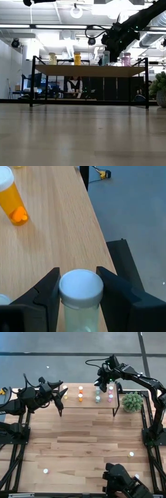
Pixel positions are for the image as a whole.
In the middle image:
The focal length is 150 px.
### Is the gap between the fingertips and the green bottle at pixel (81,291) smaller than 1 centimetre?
no

